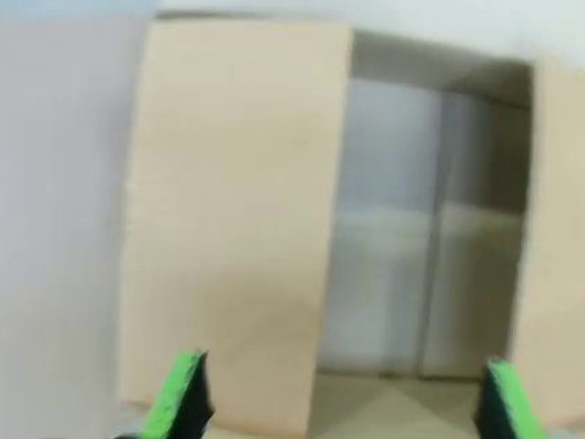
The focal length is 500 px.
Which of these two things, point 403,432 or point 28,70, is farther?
point 28,70

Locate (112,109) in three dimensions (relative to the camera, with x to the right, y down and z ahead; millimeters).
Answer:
(-150, -92, 391)

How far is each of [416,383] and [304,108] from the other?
0.26 meters

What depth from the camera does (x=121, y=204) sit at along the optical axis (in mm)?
395

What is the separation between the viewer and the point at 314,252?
0.864 feet

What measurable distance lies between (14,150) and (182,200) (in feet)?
0.69

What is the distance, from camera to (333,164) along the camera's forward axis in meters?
0.26

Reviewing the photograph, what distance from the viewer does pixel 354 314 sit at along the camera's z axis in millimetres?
407

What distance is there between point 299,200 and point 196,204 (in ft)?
0.20

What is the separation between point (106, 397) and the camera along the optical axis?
1.312 feet

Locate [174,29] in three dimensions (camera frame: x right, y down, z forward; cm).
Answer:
(-7.2, -11.6, 28.5)

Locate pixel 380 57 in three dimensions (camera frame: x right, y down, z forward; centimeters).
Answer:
(6.1, -11.4, 33.3)

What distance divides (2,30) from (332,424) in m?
0.43

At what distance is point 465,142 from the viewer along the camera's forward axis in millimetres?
404

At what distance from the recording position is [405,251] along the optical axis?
40.7 centimetres

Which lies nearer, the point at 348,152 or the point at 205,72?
the point at 205,72

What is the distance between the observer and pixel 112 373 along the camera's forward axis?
0.40 m

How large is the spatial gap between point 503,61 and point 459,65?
36 mm

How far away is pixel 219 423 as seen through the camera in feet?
0.91

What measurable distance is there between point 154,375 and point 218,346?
49mm

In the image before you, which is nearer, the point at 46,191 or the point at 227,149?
the point at 227,149
